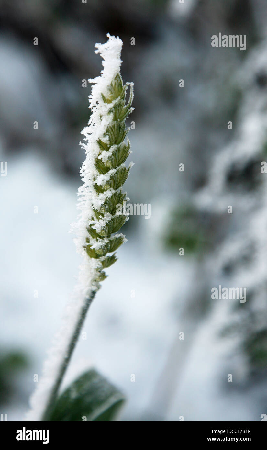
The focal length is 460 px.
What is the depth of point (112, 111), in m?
0.120
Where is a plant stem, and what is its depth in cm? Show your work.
Pixel: (68, 356)
Endpoints: (43, 419), (92, 290)
Span in pixels = √((92 - 43)² + (419 - 290)²) = 138 px
Physical span ≈ 4.5 cm
Depth = focal length · physical span / span in pixels = 460 · 4.5 / 138 = 15.0 cm
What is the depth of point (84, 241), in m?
0.141
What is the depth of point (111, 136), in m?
0.119
